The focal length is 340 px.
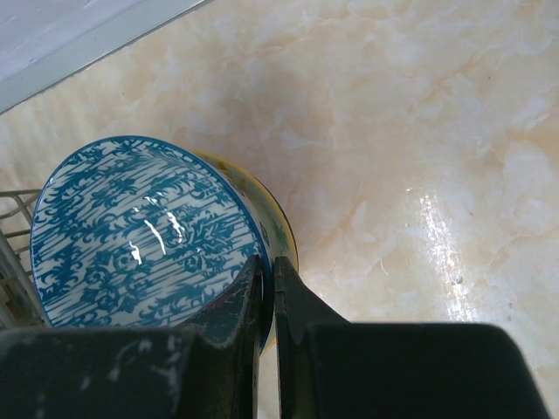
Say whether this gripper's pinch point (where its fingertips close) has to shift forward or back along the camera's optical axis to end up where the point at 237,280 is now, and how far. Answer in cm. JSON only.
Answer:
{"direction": "back", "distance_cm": 4.1}

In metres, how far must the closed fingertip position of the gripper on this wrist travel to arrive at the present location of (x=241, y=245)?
0.018

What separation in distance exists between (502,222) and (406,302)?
0.249 feet

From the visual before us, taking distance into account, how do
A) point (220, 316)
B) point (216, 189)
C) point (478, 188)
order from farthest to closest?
point (478, 188) > point (216, 189) > point (220, 316)

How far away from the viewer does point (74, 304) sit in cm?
16.0

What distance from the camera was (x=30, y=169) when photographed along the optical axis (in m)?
0.272

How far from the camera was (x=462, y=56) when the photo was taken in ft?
0.641

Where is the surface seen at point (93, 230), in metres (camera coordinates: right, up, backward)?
(-0.090, -0.009, -0.165)

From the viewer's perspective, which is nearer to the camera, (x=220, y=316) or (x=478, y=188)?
(x=220, y=316)

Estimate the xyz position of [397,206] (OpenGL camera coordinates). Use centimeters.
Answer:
(7.5, 0.4, -21.5)

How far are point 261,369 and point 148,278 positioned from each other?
0.114 meters

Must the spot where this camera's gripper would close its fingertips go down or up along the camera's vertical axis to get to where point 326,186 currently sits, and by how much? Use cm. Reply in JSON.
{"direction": "up", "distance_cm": 3.7}

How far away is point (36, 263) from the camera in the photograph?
15.5cm

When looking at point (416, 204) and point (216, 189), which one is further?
point (416, 204)

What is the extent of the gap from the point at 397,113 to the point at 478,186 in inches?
2.55

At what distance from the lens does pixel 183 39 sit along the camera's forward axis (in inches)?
9.05

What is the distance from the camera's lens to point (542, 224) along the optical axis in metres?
0.199

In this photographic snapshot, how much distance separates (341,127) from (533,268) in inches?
5.65

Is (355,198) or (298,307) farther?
(355,198)

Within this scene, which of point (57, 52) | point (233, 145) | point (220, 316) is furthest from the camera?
point (57, 52)

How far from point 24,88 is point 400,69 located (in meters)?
0.283

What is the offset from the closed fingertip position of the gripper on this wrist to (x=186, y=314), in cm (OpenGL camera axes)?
(-4.1, -3.0, -1.7)

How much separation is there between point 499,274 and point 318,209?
0.387 feet

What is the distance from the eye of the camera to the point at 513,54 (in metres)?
0.190

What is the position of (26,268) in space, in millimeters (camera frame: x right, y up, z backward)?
(-212, -47, -284)

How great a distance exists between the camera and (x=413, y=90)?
0.669ft

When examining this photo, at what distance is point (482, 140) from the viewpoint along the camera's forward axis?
0.654ft
